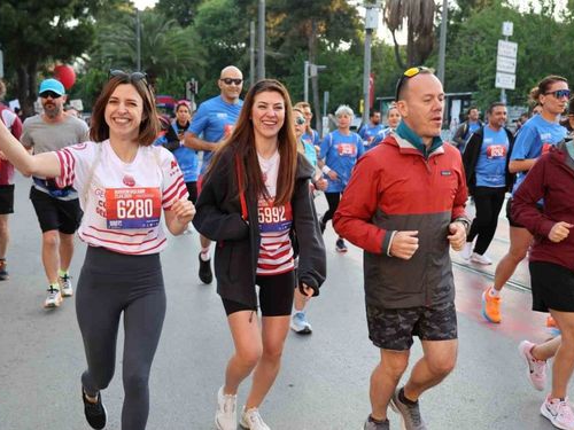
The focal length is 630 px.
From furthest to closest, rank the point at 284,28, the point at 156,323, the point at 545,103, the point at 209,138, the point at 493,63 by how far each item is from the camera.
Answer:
the point at 284,28 > the point at 493,63 > the point at 209,138 > the point at 545,103 > the point at 156,323

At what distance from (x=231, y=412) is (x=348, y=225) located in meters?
1.24

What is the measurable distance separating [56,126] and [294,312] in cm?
272

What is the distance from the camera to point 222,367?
4.31m

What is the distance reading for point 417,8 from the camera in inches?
1526

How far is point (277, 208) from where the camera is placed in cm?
324

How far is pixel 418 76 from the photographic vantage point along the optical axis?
3.03 meters

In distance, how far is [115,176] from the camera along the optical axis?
3.03 meters

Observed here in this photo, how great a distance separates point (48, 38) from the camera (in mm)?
30043

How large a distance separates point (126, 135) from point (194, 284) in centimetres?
353

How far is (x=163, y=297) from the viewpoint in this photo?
10.2ft

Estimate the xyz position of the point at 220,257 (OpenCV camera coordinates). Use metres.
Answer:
(-0.34, 0.22, 3.21)

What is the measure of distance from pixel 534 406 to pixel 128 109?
2.90 m

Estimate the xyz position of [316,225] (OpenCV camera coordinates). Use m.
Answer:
(0.16, 0.05, 3.32)

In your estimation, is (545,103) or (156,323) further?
(545,103)

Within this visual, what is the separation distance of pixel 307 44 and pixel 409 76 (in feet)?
150

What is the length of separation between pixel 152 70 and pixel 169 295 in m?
46.7

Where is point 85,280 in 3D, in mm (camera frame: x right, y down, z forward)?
(-985, 320, 3039)

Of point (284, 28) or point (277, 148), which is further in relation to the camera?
point (284, 28)

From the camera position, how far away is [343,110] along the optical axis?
27.0 feet

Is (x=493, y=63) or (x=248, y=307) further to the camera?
(x=493, y=63)

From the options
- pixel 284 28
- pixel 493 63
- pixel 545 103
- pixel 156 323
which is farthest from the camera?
pixel 284 28

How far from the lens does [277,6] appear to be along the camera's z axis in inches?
1768
